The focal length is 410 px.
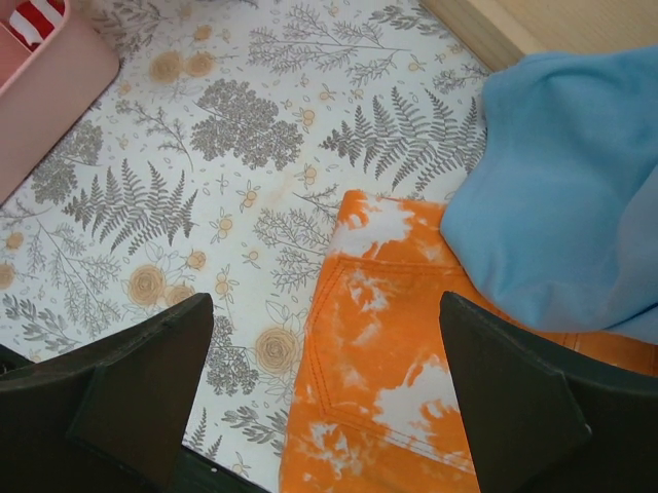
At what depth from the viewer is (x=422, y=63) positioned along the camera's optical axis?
1.237 feet

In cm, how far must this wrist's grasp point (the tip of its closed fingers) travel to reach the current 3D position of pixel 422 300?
17.6

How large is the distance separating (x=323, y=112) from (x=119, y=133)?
225mm

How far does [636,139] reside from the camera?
272 millimetres

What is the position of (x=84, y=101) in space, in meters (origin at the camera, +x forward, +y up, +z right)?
(0.434, 0.163, -0.265)

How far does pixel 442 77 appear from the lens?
1.215 feet

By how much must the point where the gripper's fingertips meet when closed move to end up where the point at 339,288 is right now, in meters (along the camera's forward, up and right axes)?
(0.172, -0.010, 0.010)

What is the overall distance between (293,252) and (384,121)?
0.147 meters

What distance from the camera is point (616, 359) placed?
0.882 feet

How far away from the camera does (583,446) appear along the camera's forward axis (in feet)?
0.213

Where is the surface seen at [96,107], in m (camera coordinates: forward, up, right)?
(0.445, 0.160, -0.260)

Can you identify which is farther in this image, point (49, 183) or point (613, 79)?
point (49, 183)

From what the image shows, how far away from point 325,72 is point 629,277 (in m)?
0.327

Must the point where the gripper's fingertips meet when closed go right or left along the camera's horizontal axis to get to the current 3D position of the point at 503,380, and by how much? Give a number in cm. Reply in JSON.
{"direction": "right", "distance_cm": 4.3}

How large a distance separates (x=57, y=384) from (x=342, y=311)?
10.23 inches

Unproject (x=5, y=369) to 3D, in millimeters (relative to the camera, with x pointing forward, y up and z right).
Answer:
(404, -120, -327)

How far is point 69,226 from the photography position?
42.2cm

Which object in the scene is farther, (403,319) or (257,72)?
(257,72)

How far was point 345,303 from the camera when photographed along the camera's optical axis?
31.9 cm

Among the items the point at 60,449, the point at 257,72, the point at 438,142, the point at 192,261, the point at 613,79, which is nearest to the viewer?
the point at 60,449

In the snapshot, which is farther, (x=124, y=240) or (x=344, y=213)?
(x=124, y=240)

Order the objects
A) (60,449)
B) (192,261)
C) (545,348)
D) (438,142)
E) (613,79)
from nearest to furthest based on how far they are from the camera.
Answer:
(60,449) < (545,348) < (613,79) < (438,142) < (192,261)

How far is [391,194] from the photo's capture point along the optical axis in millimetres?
359

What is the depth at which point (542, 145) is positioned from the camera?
1.033 ft

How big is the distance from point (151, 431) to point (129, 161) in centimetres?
39.0

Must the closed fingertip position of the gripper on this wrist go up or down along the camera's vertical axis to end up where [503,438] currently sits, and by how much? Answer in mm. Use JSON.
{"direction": "down", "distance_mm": 25}

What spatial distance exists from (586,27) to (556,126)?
11.8 cm
